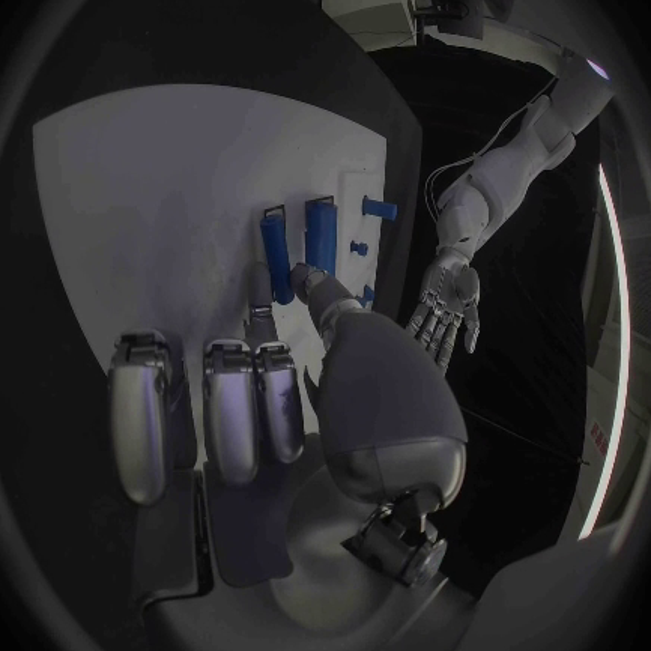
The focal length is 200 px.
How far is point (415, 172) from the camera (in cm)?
49.1
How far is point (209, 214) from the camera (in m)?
0.109
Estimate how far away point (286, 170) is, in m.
0.146
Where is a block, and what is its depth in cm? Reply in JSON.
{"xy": [320, 227], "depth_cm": 15.5}
